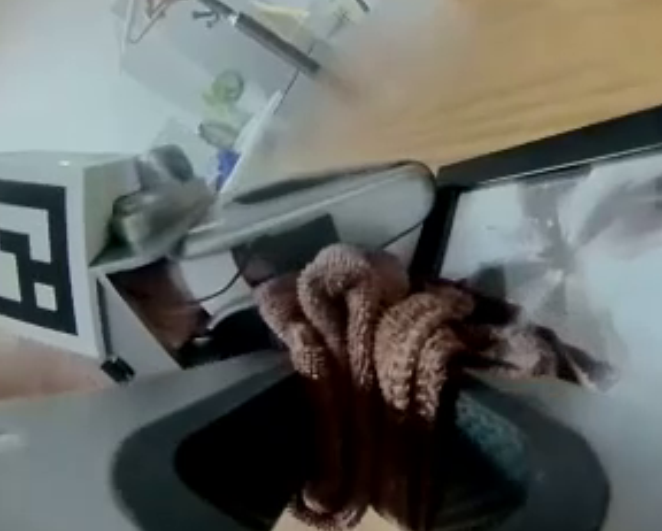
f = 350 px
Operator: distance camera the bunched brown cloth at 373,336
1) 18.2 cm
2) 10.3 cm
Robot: 2
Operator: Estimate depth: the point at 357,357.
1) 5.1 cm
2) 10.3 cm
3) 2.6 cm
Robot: 2
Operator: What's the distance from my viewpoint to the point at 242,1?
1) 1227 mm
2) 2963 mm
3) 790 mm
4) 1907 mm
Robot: 3
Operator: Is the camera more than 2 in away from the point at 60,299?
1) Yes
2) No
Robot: 1
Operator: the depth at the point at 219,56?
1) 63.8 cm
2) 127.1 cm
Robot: 2
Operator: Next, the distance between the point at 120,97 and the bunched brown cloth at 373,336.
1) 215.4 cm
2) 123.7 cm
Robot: 1
